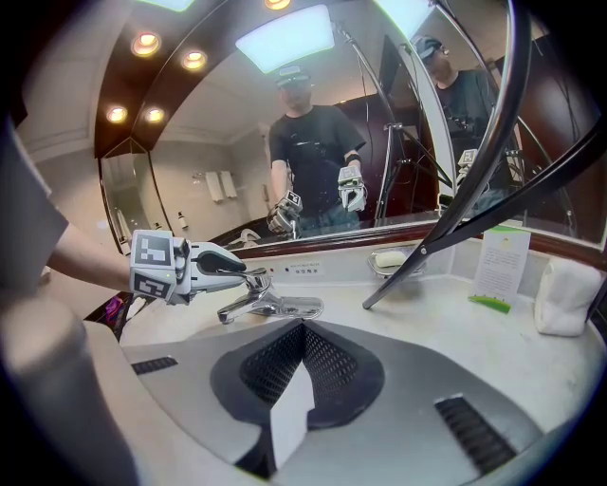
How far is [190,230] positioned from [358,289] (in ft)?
5.326

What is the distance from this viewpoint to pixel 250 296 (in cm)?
29.6

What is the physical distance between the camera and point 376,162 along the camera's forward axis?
3.290 feet

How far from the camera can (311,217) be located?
0.950 metres

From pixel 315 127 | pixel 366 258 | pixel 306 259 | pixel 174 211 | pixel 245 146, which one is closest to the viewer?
pixel 366 258

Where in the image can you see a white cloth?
(566, 296)

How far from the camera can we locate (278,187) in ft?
2.407

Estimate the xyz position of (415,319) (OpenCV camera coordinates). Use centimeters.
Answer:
(19.3, 13.0, 19.8)

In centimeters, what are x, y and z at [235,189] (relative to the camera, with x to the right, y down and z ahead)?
(-94.7, -75.6, 176.7)

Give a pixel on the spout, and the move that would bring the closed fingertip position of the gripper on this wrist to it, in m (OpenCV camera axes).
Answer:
[285,306], offset (-0.040, 0.096, 0.225)

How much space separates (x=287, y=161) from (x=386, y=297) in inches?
34.72

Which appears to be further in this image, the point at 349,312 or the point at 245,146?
the point at 245,146

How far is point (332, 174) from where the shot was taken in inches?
30.76

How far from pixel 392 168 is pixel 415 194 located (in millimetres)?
499

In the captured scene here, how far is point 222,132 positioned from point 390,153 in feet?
6.866

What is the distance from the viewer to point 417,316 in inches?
7.91

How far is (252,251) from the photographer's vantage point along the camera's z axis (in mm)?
414

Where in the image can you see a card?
[500, 267]

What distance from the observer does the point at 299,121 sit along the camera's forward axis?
0.680m

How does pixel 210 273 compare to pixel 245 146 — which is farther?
pixel 245 146
